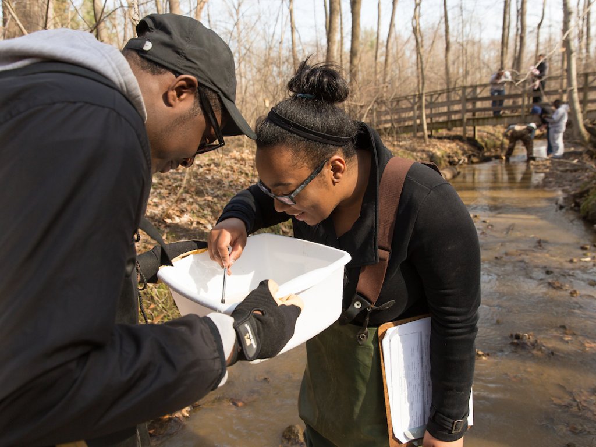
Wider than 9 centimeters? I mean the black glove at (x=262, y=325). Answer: Yes
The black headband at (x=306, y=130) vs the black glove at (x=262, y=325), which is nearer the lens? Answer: The black glove
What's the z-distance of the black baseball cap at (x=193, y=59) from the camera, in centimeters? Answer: 94.6 centimeters
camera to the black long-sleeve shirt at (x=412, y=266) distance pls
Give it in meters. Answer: 1.110 meters
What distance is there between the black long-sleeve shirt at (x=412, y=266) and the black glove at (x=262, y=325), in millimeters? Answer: 380 millimeters
